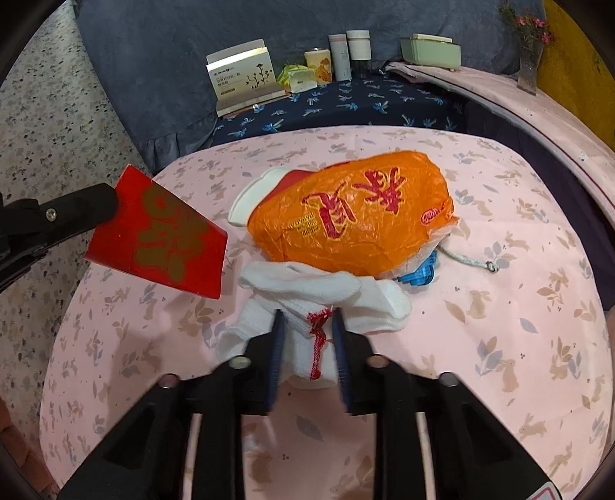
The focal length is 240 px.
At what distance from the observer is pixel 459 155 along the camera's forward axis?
9.37 inches

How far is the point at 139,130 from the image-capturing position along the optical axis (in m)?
0.57

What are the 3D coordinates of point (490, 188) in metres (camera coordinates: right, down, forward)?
(0.196, -0.076, 0.195)

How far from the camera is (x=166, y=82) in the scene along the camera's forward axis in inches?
20.20

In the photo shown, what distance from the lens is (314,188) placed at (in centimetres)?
15.0

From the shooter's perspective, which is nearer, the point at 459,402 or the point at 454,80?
the point at 459,402

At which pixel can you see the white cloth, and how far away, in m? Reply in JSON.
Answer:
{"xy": [307, 292], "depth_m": 0.116}

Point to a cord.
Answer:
(469,261)

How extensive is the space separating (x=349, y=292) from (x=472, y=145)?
30.8cm

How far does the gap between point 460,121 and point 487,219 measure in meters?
0.58

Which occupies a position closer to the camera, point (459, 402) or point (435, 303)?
point (459, 402)

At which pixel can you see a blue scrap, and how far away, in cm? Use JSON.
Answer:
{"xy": [418, 274], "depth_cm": 13.7}

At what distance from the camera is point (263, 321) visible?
0.12 metres

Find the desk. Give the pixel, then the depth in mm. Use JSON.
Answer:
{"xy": [499, 307], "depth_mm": 126}

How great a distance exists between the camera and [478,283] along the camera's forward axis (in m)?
0.14

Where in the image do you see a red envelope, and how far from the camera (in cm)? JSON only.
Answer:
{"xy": [161, 234], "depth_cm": 11.2}

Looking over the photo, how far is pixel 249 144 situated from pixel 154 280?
0.31 metres

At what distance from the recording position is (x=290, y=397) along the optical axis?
0.12m

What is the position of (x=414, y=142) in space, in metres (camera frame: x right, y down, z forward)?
(0.138, -0.153, 0.264)

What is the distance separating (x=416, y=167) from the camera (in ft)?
0.48

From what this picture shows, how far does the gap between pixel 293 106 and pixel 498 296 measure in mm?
602

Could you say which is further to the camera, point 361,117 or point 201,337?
point 361,117
